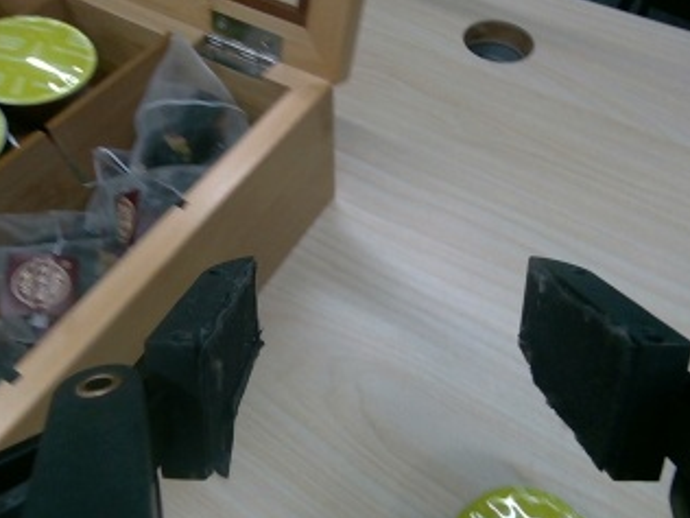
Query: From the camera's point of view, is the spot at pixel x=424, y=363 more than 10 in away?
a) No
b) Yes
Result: a
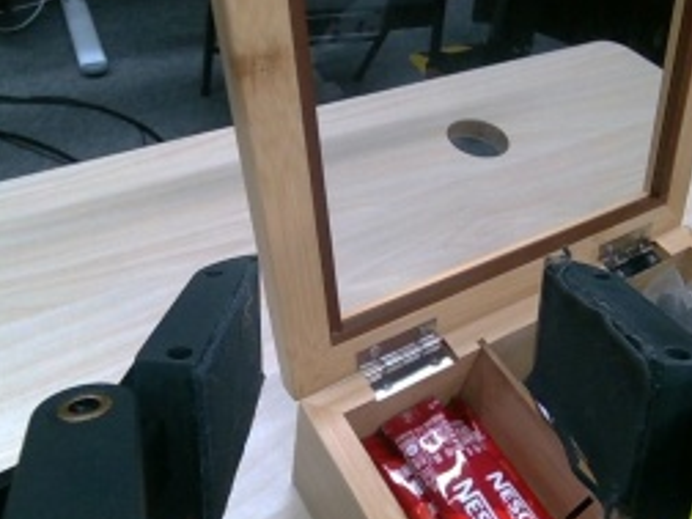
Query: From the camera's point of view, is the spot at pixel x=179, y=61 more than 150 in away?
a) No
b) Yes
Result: a
